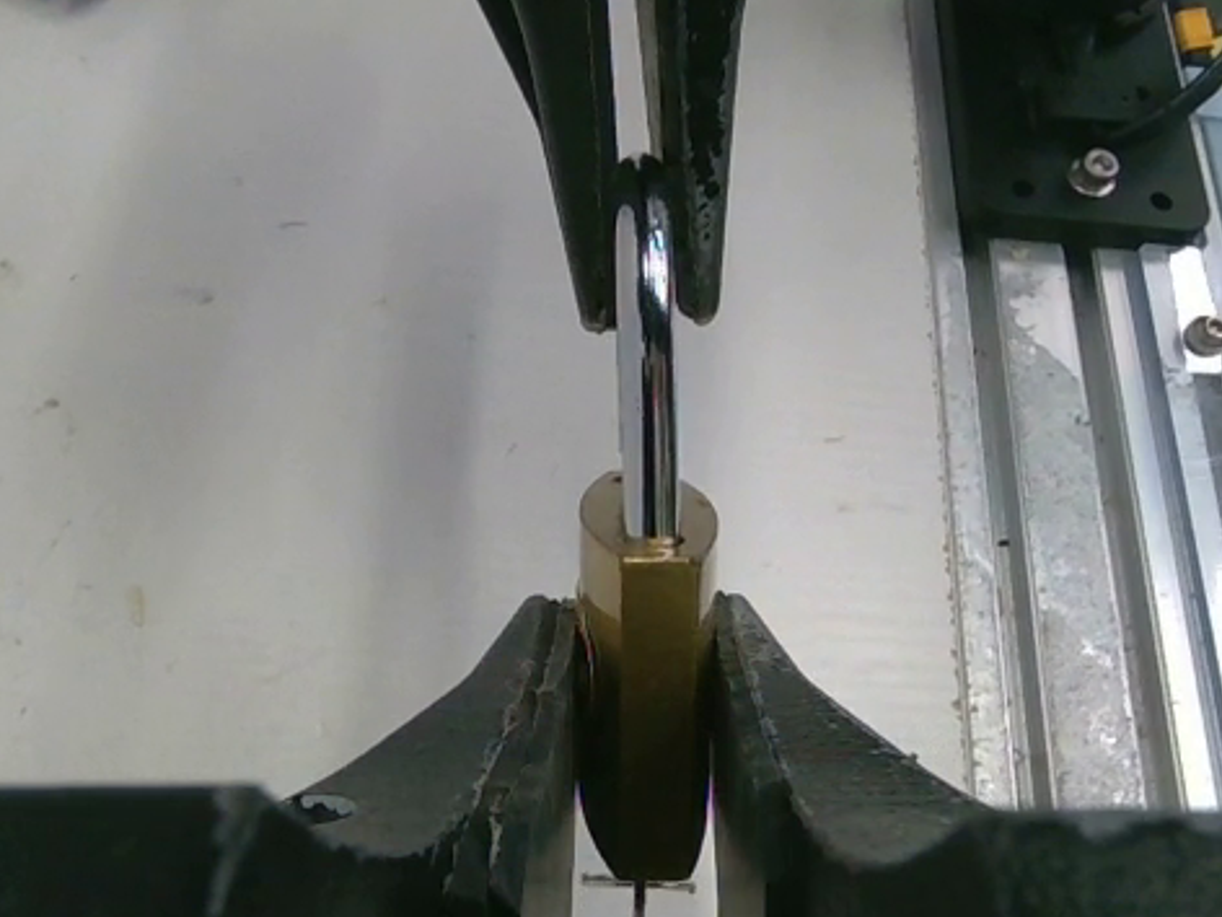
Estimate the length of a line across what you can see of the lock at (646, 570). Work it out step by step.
Actual span ≈ 8.2 cm
Edges: (638, 882), (658, 170)
Span in pixels = sqrt((658 - 638)^2 + (882 - 170)^2) = 712 px
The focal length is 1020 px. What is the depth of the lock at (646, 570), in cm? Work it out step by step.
Depth = focal length * actual span / span in pixels = 1020 * 8.2 / 712 = 11.7 cm
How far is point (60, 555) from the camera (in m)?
0.222
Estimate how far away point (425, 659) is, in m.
0.219
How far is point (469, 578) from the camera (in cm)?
22.7
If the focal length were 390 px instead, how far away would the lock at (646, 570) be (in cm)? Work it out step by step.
Depth = focal length * actual span / span in pixels = 390 * 8.2 / 712 = 4.5 cm
